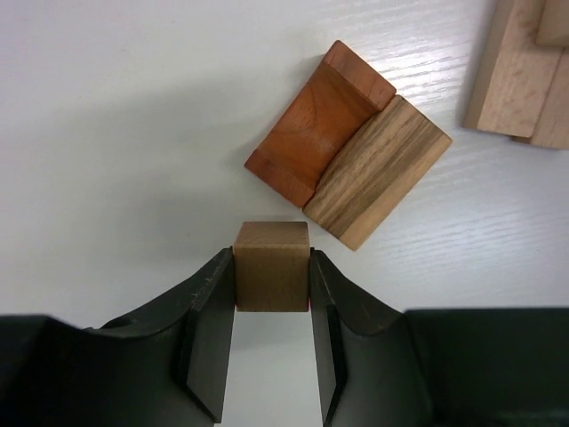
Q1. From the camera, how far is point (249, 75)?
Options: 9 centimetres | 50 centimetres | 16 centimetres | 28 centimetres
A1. 16 centimetres

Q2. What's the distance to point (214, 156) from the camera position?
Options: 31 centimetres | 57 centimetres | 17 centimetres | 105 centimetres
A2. 17 centimetres

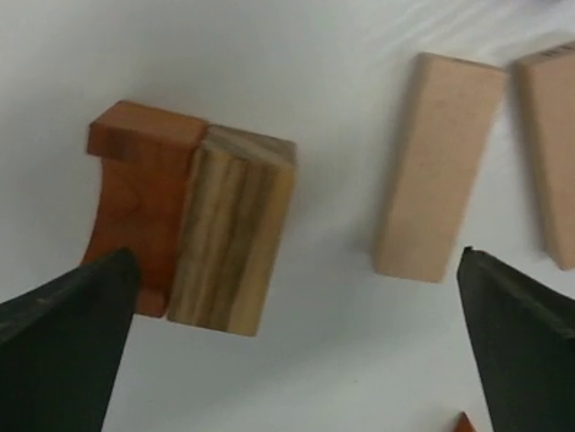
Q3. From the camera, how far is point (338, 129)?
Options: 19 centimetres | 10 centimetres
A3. 19 centimetres

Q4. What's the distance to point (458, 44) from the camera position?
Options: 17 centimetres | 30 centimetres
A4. 17 centimetres

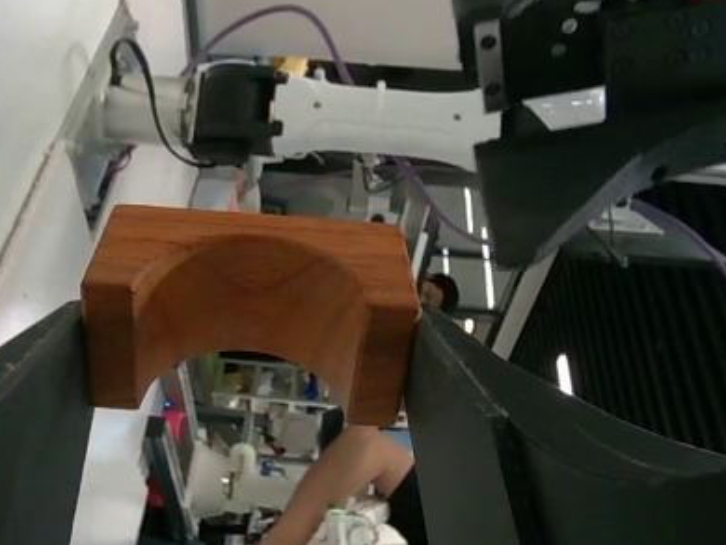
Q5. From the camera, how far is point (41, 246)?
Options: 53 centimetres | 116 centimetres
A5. 53 centimetres

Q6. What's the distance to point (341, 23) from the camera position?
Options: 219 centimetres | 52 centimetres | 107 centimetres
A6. 107 centimetres

